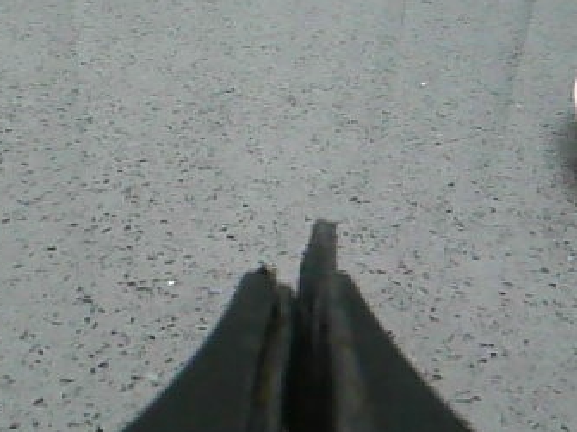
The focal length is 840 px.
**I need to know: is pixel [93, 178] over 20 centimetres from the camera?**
Yes

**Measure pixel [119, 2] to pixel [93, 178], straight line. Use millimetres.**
That's roughly 190 millimetres.

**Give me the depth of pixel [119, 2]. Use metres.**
It's roughly 0.450 metres from the lens.

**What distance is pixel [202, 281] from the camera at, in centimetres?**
24.9 centimetres.

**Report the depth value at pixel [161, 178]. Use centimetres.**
About 29.6 centimetres.

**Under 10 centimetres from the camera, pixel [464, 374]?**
No

